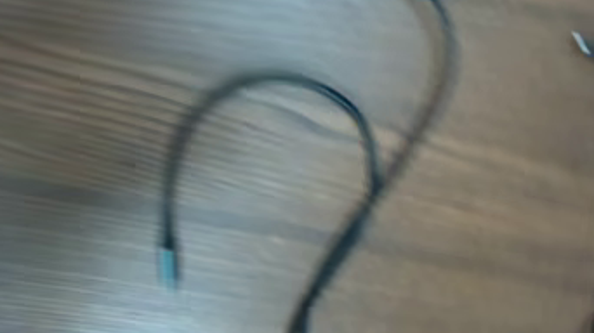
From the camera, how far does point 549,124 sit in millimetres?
361

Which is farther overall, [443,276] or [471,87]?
[443,276]

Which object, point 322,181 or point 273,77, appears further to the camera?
point 322,181

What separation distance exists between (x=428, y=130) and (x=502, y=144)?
0.176 ft

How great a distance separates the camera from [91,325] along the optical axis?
328 millimetres

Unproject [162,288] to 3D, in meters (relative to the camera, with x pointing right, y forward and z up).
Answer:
(-0.079, 0.332, -0.072)

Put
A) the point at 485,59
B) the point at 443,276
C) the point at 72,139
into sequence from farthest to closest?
the point at 443,276, the point at 485,59, the point at 72,139

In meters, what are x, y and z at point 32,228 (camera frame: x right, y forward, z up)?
(-0.143, 0.306, -0.033)

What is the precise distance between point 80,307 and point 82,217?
2.18 inches

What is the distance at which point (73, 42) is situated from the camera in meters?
0.287

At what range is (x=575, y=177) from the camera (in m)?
0.377

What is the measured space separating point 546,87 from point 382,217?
0.433 feet

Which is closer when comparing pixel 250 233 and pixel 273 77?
pixel 273 77

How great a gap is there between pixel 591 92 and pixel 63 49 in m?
0.318

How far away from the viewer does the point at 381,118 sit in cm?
33.4

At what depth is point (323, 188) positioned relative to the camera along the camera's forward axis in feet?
1.107

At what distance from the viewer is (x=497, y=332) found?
0.397m

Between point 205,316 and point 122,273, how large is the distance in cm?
5.7

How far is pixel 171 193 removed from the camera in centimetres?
31.8

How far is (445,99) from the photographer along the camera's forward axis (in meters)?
0.340

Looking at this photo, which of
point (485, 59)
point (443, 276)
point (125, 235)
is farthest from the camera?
point (443, 276)

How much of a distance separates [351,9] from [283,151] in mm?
88

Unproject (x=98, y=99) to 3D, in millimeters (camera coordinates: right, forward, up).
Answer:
(-104, 296, 35)
